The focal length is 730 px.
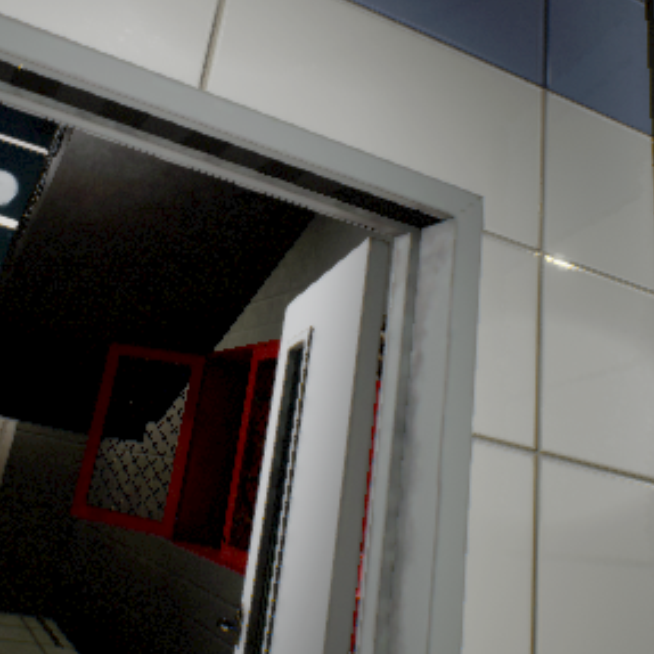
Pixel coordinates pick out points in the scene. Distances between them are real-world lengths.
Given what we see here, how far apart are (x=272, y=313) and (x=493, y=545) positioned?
112 inches

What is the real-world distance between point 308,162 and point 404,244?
418mm

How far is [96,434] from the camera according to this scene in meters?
4.40

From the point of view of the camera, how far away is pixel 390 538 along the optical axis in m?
1.80

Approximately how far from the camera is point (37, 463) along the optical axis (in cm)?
709

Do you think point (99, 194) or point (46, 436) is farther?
point (46, 436)

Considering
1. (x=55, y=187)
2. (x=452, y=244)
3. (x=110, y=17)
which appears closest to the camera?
(x=110, y=17)

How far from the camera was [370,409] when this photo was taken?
6.43 feet

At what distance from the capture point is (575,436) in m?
2.00

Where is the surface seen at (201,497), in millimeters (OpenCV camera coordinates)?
(-742, 923, 4343)

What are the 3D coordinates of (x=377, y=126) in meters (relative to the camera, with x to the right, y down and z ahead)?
(0.12, -0.51, 1.80)

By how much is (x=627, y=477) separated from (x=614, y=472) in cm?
5

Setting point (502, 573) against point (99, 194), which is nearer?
point (502, 573)

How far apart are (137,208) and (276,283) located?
1.00 meters

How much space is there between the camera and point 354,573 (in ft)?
6.17

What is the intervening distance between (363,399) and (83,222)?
107 inches

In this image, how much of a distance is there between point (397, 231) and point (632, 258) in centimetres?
72

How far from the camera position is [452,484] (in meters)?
1.74

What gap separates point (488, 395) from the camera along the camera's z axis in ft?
6.13

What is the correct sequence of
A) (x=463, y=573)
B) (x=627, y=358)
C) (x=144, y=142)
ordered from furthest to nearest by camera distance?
1. (x=627, y=358)
2. (x=463, y=573)
3. (x=144, y=142)

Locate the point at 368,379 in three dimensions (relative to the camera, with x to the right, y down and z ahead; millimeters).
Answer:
(89, 114, 1971)

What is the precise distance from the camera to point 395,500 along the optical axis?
181cm
